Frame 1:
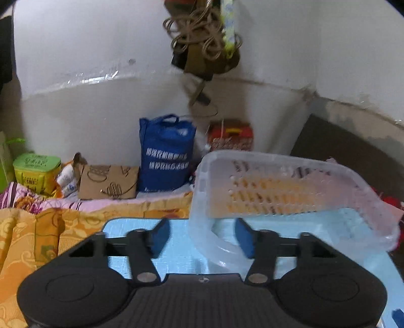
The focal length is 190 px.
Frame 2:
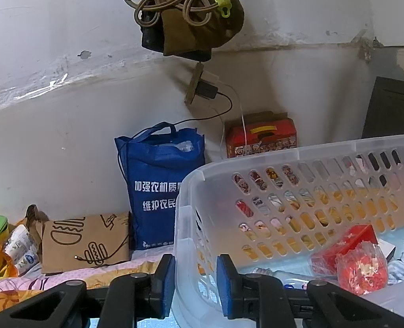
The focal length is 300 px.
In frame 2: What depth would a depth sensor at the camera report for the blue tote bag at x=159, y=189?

86.6 cm

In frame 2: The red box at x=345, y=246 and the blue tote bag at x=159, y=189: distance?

67.8 cm

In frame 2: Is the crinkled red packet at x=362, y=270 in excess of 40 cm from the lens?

no

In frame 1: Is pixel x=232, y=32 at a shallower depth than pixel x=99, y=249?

no

